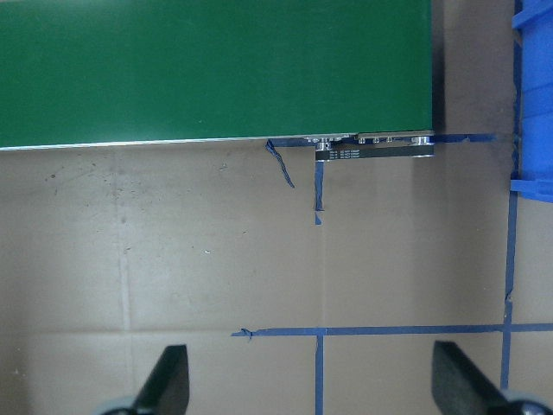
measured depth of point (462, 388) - 4.7 inches
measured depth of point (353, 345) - 20.3 inches
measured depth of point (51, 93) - 16.5 inches
